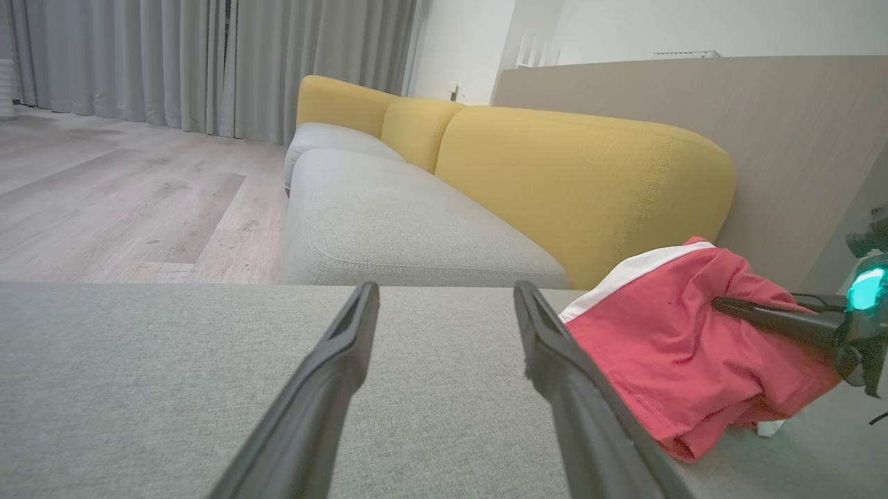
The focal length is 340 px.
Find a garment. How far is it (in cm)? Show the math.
Pixel: (704, 373)
Endpoints: (637, 255), (766, 420)
Size in pixels = sqrt((766 - 637)^2 + (420 - 255)^2) = 209 px
True size ≈ 16.4 cm
Distance from the camera = focal length * true size / size in pixels = 340 * 16.4 / 209 = 26.7 cm
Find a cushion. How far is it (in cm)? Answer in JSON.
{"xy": [386, 227], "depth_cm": 62.9}
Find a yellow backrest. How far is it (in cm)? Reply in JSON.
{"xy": [612, 186], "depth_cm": 71.7}
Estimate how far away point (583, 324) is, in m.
0.33
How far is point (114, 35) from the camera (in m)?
2.44
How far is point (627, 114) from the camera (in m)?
1.05
